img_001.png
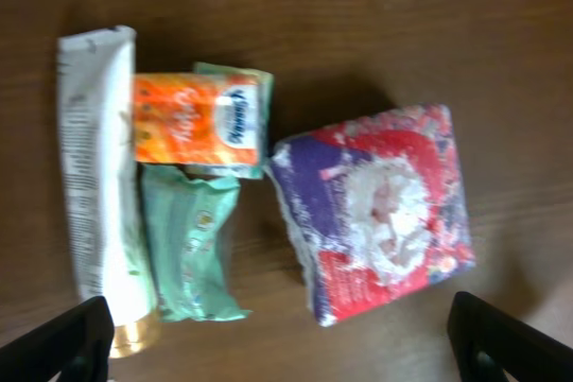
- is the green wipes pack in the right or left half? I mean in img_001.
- left
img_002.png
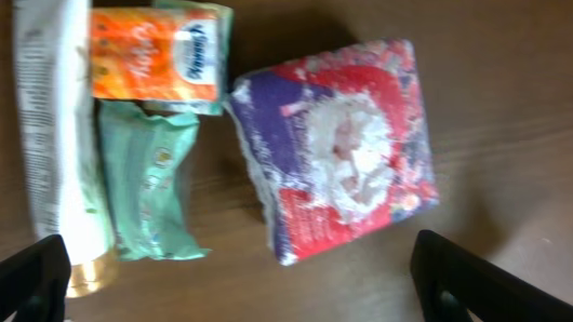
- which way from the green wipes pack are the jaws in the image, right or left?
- right
